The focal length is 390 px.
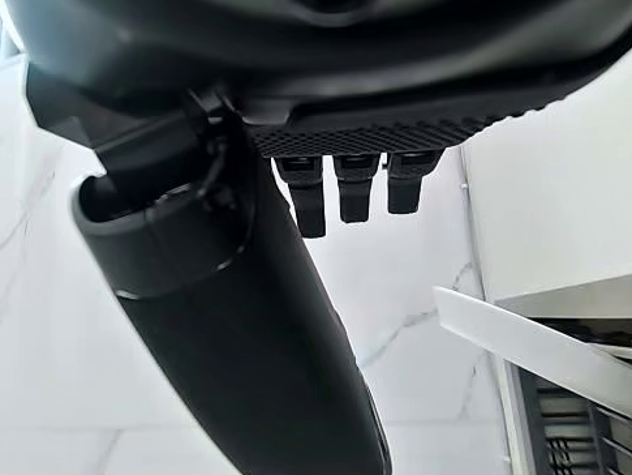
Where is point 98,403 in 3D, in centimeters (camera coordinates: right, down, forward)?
(-35.4, 27.1, 62.0)

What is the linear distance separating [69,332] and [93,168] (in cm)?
29.9

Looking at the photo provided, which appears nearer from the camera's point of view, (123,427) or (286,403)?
(286,403)

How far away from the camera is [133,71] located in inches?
1.94

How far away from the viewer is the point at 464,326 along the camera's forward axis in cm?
26.9

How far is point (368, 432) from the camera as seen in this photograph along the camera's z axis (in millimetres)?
70

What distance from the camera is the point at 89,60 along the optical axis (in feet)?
0.158

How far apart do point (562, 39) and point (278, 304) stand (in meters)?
0.051

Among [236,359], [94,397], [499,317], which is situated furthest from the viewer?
[94,397]

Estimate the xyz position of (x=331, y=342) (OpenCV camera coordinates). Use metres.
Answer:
(0.003, 0.018, 0.065)

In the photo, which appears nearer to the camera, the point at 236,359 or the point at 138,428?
the point at 236,359

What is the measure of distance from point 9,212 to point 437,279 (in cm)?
81.8

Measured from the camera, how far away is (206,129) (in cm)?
5.6

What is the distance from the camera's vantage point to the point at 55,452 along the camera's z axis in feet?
2.052

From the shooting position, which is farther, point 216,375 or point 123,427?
point 123,427

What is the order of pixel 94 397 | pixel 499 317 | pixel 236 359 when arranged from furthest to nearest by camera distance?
pixel 94 397
pixel 499 317
pixel 236 359

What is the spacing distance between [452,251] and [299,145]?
1.775 feet

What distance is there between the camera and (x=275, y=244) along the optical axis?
61mm

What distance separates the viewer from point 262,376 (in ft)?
0.201

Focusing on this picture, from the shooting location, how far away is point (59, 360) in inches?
25.95

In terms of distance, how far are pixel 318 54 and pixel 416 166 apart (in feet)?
0.309

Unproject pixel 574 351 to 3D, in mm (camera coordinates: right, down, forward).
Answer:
(146, 65, 225)

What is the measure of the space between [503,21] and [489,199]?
0.466m
